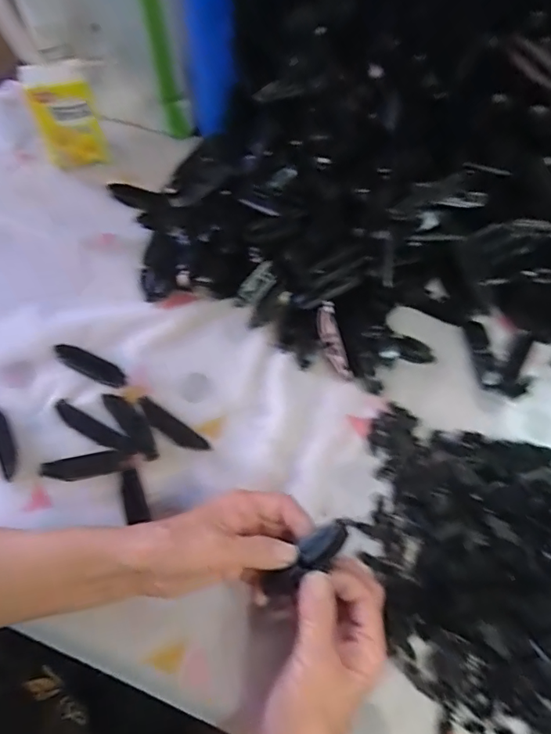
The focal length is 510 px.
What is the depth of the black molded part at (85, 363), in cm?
49.8
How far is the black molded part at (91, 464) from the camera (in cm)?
44.8
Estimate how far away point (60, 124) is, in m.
0.591
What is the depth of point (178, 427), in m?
0.472
